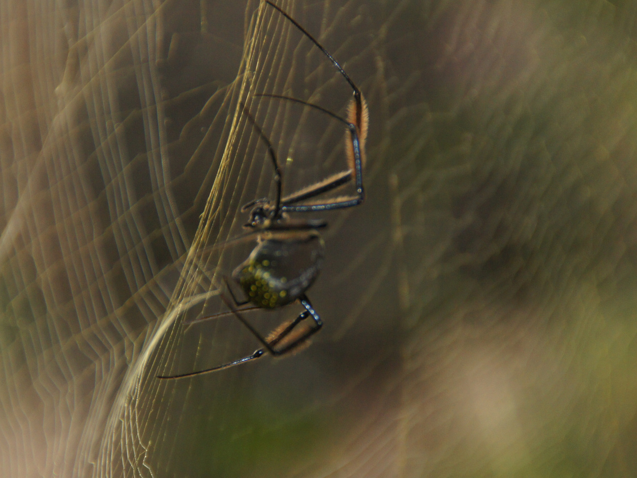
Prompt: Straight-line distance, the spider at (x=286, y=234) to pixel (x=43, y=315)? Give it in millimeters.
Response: about 61 millimeters

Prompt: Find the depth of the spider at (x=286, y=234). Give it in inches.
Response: about 4.9 inches

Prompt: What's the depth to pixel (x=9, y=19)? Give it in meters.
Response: about 0.096 meters

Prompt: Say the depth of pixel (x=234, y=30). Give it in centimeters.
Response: about 14.4 centimeters

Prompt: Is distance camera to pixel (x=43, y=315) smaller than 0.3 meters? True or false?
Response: true

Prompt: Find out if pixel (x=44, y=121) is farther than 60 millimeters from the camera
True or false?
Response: true

